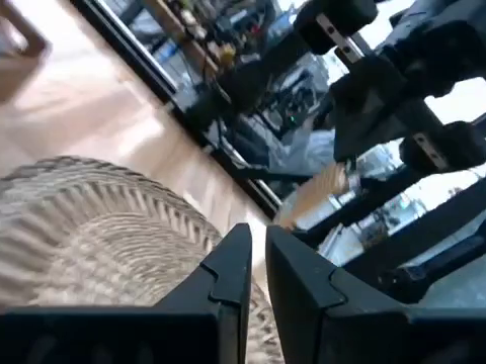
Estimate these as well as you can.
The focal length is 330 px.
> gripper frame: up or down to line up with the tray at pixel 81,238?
Down.
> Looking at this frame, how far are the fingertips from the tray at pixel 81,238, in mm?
186 millimeters.
